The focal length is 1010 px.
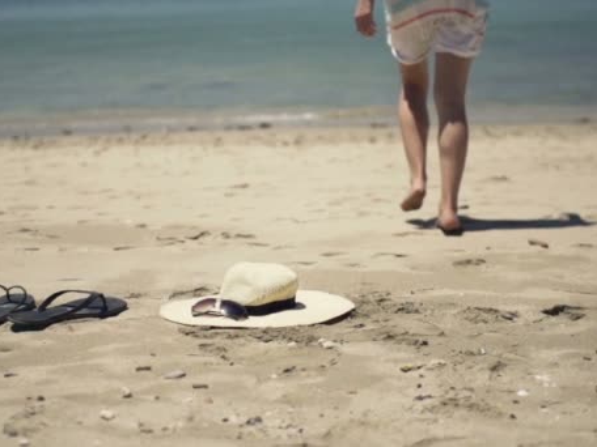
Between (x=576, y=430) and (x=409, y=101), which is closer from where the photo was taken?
(x=576, y=430)

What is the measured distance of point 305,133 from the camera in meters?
9.58

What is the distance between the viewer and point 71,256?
439 cm

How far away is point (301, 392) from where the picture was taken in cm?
271

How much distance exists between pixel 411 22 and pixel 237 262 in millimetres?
1438

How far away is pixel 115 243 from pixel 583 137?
5.25 meters

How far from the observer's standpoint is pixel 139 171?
709 cm

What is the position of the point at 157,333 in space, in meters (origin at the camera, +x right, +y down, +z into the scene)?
(-0.45, 0.35, 3.23)

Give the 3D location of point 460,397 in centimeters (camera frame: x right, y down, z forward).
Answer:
(42, 46, 265)

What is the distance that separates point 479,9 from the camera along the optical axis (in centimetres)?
461

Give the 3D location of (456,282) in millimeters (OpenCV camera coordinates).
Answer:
(590, 223, 3779)

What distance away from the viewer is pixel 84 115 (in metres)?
11.9

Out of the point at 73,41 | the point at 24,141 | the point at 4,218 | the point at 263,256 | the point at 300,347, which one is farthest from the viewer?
the point at 73,41

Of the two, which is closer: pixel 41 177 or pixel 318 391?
pixel 318 391

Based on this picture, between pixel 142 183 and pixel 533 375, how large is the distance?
414cm

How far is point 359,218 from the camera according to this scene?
5086 millimetres

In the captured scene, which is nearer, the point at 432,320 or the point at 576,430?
the point at 576,430

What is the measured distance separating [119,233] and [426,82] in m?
1.67

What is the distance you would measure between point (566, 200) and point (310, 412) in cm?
336

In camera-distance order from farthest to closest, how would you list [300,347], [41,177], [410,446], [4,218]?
[41,177] > [4,218] > [300,347] > [410,446]

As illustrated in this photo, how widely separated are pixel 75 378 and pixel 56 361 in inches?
6.8

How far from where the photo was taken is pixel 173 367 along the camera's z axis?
2.92 meters

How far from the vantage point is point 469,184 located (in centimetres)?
616
